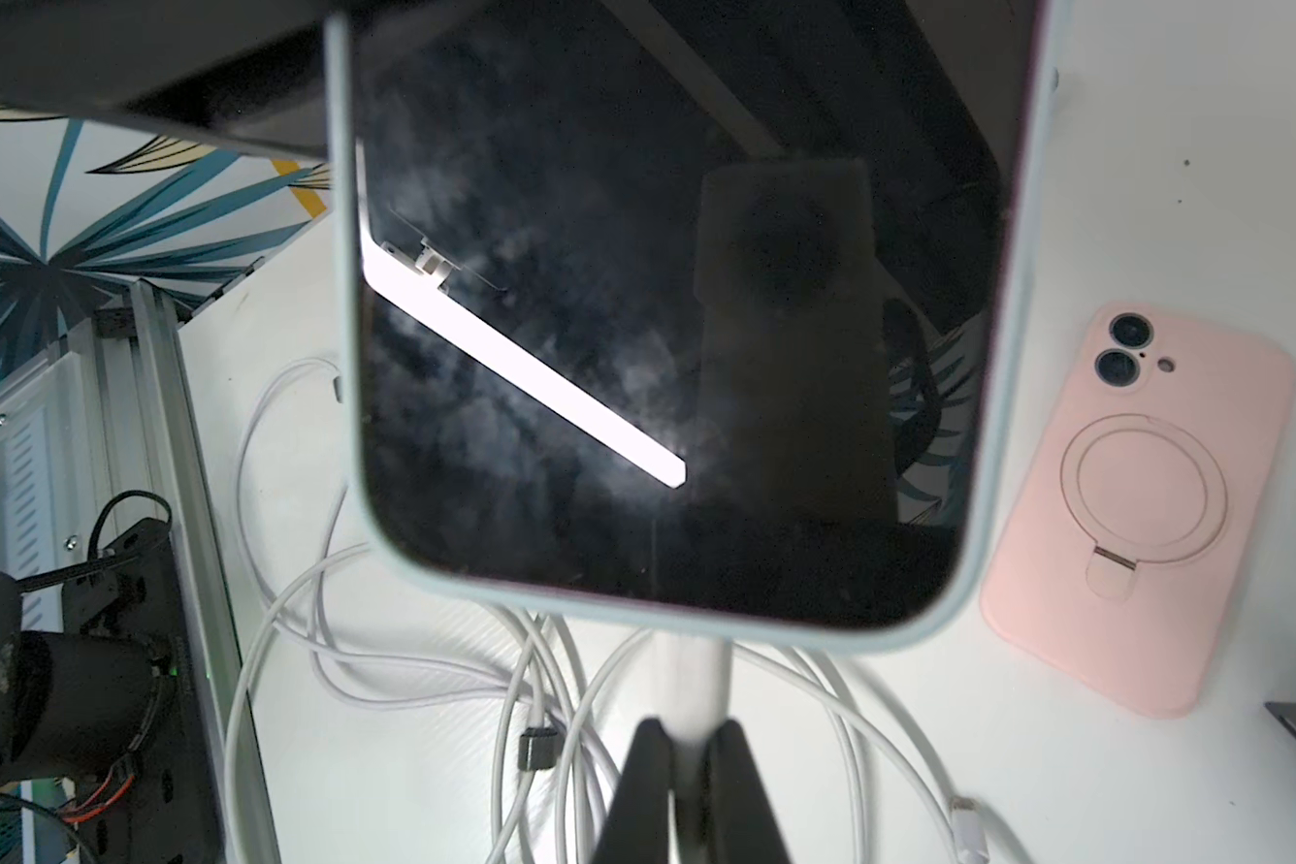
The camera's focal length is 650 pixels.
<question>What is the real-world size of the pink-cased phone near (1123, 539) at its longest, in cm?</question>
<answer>About 15.3 cm.</answer>
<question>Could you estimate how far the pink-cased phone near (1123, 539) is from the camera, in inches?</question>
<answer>Around 10.2 in.</answer>
